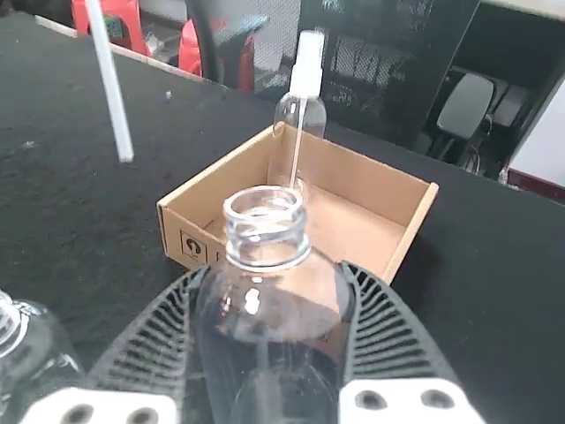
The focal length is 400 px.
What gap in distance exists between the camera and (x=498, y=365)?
0.27 metres

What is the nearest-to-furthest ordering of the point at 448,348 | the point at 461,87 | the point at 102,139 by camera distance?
the point at 448,348, the point at 102,139, the point at 461,87

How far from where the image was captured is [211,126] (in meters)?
0.45

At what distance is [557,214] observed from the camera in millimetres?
391

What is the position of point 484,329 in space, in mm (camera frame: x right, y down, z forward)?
(148, 86, 287)

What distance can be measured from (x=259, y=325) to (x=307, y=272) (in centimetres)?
1.8

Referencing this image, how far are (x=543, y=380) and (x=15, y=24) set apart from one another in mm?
776

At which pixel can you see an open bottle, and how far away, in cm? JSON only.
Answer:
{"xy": [266, 331], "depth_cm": 9.8}

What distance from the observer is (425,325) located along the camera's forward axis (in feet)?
0.93

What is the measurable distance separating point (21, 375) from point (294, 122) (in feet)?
0.76

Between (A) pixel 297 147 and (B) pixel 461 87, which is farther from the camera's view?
(B) pixel 461 87

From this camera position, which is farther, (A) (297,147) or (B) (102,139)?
(B) (102,139)

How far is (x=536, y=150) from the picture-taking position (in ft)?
4.53

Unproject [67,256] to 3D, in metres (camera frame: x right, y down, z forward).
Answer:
(-0.157, 0.036, 0.300)

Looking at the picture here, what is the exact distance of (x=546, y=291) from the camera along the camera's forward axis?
0.32 meters

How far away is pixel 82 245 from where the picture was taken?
0.31 meters

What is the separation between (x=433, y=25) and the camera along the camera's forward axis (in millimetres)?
521

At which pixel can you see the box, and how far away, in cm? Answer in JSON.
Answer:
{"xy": [190, 231], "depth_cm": 26.9}

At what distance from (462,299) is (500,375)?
2.33 inches
